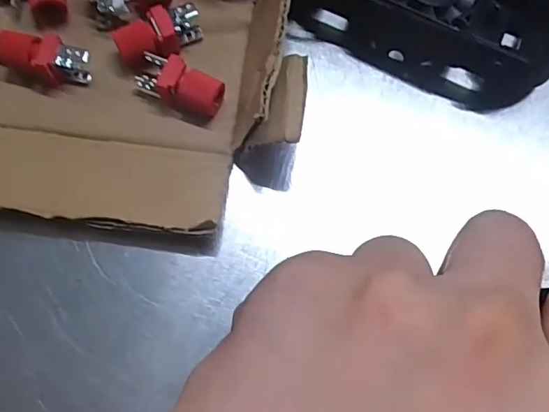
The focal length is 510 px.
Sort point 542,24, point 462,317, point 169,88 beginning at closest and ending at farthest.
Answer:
point 462,317, point 169,88, point 542,24

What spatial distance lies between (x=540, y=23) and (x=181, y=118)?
5.89 inches

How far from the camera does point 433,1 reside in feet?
0.646

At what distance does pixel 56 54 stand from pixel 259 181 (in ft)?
0.292

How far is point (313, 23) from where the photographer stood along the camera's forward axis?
0.698 feet

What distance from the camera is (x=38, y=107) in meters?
0.197

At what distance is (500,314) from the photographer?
0.099m

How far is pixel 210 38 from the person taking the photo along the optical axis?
207mm

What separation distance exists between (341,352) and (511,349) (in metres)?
0.032

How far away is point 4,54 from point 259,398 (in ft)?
0.525

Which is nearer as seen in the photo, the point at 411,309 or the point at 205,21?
the point at 411,309

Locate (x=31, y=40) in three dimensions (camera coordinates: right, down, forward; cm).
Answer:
(-9.1, -6.2, 19.0)

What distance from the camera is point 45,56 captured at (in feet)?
0.620

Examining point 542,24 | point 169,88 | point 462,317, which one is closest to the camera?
point 462,317

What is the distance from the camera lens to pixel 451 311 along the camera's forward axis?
0.324ft

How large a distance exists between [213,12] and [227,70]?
28mm

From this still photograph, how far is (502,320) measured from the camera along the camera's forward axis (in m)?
0.098

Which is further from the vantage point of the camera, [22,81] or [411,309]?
[22,81]

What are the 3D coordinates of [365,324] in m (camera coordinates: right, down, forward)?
(0.018, 0.024, 0.102)

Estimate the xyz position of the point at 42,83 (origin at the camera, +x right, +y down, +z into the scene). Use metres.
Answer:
(-0.090, -0.048, 0.198)

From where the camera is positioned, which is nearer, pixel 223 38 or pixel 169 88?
pixel 169 88

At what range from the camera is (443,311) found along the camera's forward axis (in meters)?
0.099

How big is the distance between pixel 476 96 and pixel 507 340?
0.137m
